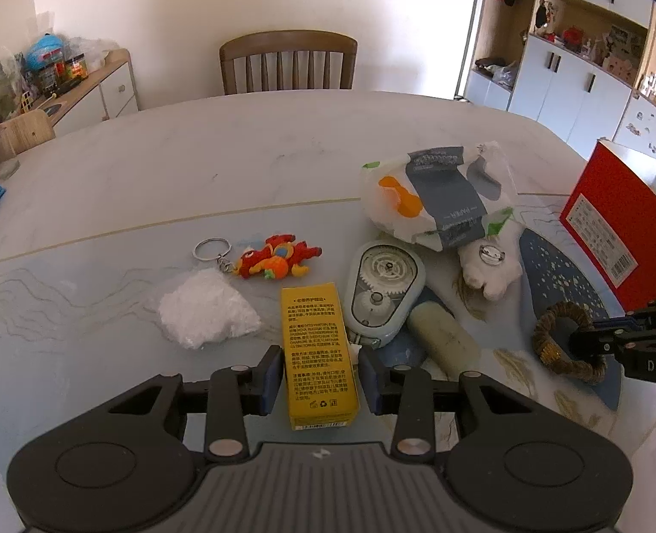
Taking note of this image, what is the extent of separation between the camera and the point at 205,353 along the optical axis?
0.576 feet

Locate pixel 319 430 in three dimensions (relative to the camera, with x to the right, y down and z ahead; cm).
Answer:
(-0.4, 8.4, 15.0)

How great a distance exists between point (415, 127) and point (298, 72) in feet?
2.546

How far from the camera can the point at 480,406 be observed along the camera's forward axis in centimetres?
7.3

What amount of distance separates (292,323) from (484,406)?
0.322ft

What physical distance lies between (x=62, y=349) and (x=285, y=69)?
42.35 inches

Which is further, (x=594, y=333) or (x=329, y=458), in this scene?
(x=594, y=333)

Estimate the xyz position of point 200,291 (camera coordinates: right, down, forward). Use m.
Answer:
(-0.078, 0.015, 0.186)

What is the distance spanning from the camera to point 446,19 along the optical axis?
917 mm

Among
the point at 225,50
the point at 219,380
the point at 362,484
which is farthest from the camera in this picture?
the point at 225,50

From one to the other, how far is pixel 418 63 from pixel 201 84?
83.5 centimetres

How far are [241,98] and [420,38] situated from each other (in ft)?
3.175

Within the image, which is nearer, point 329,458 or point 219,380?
point 329,458

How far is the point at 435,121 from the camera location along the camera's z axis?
16.74 inches

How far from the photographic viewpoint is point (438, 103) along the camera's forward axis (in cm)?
48.6

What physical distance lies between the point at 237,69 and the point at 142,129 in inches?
26.70

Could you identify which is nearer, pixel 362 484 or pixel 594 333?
pixel 362 484

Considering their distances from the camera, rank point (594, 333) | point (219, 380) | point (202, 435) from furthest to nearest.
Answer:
point (594, 333) > point (202, 435) > point (219, 380)

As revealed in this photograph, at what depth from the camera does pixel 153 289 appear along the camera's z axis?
202mm

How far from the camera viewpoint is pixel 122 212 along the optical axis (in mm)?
256

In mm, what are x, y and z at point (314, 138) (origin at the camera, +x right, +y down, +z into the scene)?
(-15, -148, 352)

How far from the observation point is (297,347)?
0.142 metres

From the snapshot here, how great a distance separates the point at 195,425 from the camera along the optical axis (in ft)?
0.472
